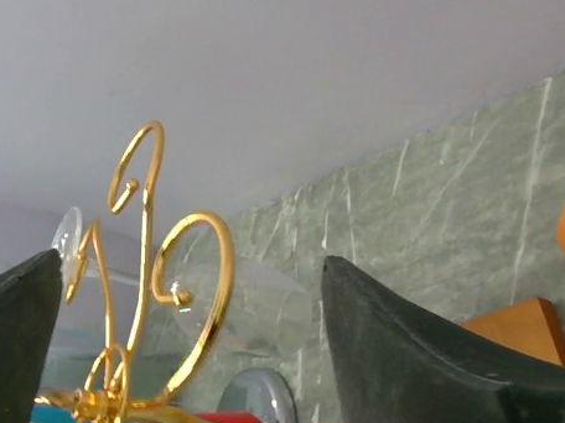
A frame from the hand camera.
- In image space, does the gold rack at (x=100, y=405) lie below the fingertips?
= yes
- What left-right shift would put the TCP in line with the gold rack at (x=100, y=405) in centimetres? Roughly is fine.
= 4 to the left
